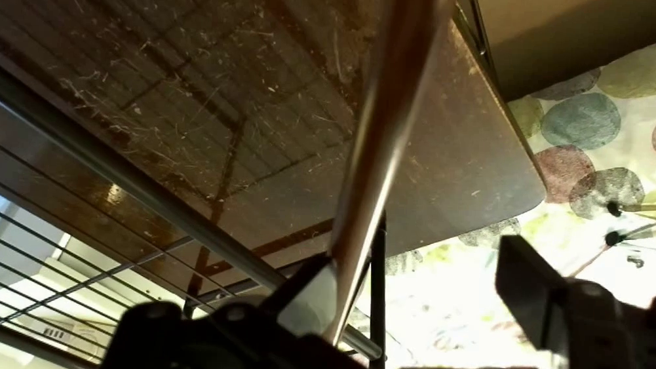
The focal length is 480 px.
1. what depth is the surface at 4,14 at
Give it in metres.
~0.36 metres.
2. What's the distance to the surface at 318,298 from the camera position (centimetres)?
~12 centimetres.
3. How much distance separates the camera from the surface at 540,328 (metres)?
~0.13 metres.
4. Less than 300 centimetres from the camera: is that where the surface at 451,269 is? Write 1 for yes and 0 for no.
1
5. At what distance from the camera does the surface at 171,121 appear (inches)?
~17 inches.
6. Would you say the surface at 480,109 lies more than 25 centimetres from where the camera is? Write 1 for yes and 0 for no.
1
